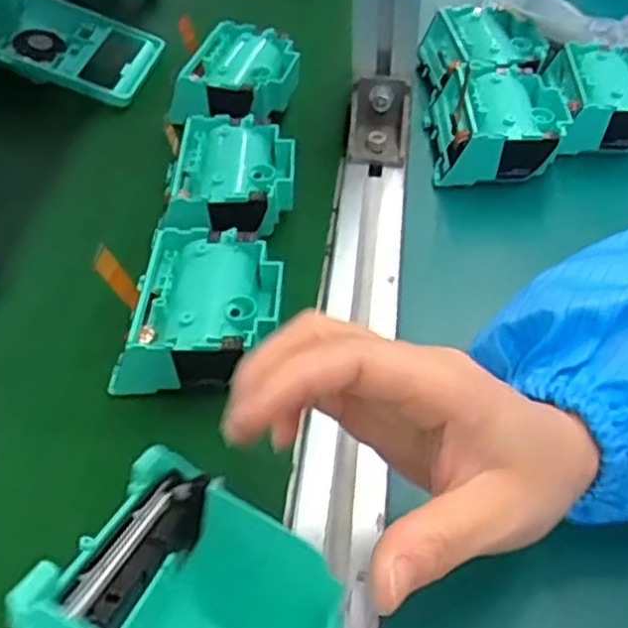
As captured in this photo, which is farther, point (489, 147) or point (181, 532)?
point (489, 147)

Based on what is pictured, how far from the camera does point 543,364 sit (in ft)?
0.87

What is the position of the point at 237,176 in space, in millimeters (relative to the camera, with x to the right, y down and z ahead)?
(-41, -75, 387)

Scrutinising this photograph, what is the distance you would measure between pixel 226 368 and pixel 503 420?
14.5 cm

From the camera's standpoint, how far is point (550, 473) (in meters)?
0.22

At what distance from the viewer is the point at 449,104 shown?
0.43 metres

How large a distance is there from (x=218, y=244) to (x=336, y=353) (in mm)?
174

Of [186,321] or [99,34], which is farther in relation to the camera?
[99,34]

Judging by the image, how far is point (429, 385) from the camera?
20.2 centimetres

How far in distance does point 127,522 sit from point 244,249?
0.617 ft

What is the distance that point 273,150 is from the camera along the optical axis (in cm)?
41.2

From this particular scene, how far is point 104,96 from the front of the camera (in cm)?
48.8

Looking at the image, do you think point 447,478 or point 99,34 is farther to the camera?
point 99,34

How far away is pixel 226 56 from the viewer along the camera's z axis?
1.534ft

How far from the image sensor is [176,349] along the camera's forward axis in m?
0.31

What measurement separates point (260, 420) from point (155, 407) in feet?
0.53

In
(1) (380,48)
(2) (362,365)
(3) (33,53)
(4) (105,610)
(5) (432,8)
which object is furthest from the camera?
(5) (432,8)

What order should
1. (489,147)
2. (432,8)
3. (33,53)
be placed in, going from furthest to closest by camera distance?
(432,8) > (33,53) > (489,147)

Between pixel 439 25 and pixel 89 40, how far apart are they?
0.833ft

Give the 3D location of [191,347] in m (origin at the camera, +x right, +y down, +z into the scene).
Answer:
(-0.052, 0.014, 0.312)

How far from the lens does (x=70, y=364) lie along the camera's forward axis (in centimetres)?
36.3

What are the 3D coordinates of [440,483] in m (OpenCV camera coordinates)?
(0.038, 0.051, 0.214)

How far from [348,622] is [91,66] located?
0.44 m
